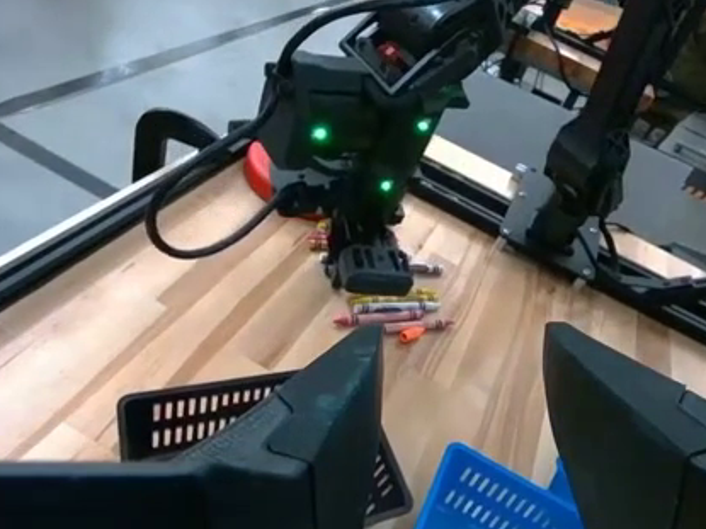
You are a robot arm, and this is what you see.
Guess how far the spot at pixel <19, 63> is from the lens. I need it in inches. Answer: 93.3 inches
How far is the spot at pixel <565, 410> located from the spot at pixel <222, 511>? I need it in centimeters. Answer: 6.8 centimeters
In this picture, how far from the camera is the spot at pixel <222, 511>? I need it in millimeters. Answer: 39 millimeters
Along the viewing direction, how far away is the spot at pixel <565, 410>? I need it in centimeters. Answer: 8.9 centimeters
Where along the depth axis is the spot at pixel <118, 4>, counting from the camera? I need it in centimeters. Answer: 304.8 centimeters
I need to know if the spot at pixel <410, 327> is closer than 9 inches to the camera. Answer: nope
